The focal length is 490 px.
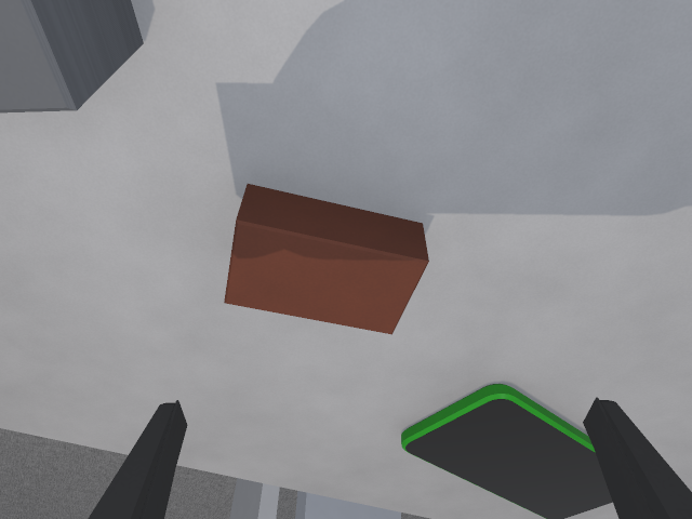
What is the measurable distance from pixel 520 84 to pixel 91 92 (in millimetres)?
110

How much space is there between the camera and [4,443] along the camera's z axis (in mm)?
1906

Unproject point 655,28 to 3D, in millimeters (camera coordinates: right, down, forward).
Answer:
(81, -60, 129)

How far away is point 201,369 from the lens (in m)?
0.230

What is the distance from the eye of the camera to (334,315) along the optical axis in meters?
0.172

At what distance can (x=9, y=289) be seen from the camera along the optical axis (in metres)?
0.197

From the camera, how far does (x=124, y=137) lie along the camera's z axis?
0.152 metres

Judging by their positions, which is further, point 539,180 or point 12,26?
point 539,180

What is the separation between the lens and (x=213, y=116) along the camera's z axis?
147 millimetres

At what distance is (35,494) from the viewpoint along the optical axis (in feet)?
7.235

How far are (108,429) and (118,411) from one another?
2.2 cm

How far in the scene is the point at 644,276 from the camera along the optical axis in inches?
7.34

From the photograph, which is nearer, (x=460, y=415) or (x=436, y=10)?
(x=436, y=10)

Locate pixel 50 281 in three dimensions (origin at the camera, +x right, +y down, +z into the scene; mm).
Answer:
(-116, 9, 193)

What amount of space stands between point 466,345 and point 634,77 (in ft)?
0.397

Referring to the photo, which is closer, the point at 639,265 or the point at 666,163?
the point at 666,163
